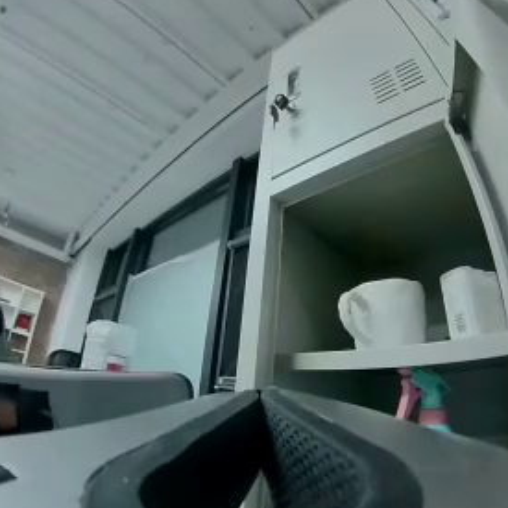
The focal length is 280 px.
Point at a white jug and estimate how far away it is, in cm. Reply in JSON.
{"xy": [385, 311], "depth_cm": 31.9}
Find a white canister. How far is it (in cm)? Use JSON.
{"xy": [470, 300], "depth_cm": 25.5}
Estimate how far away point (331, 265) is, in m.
0.55
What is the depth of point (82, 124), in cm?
207.4
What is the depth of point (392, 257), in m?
0.60
